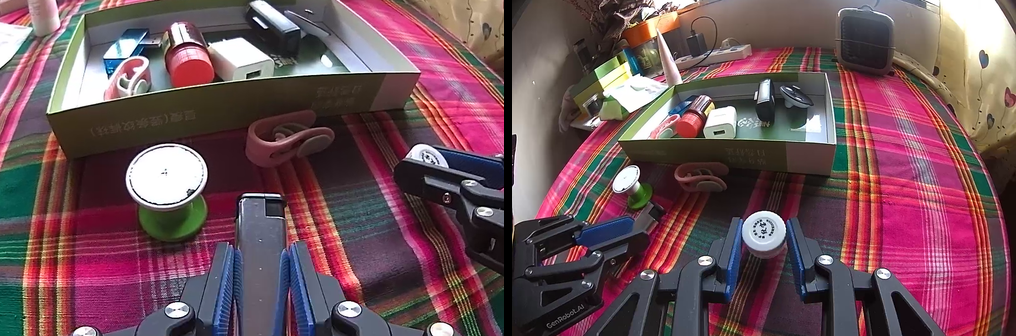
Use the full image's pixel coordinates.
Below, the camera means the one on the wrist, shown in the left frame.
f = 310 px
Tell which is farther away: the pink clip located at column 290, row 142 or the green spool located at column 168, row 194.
pink clip

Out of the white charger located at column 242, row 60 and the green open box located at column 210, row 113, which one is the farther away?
white charger

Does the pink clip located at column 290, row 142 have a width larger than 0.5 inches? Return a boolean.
True

